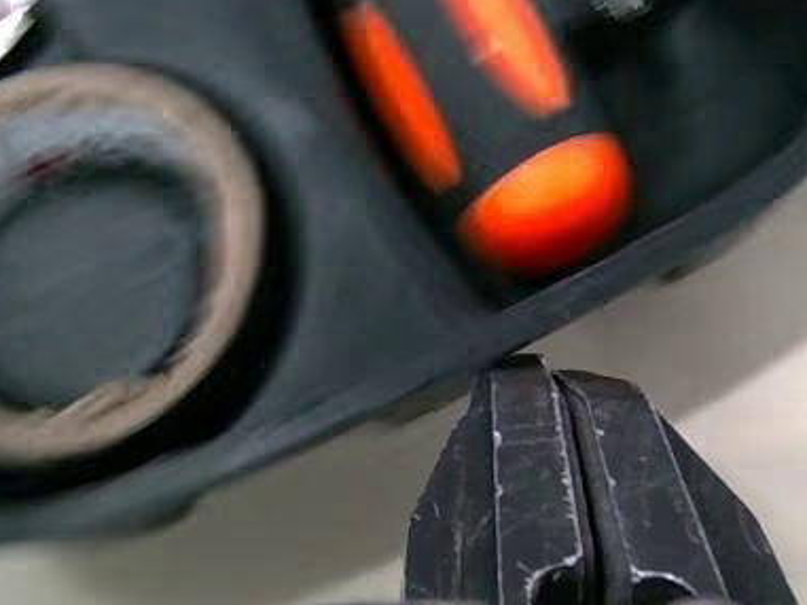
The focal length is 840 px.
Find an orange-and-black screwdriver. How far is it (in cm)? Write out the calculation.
Pixel: (471, 83)
Opposite edges: (376, 107), (537, 5)
Span in pixels = sqrt((537 - 376)^2 + (107 - 5)^2) = 191 px
Real span ≈ 2.6 cm
Depth = focal length * real span / span in pixels = 840 * 2.6 / 191 = 11.4 cm
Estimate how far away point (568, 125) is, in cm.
11.1
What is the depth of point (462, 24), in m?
0.11
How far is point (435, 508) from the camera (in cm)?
7.3
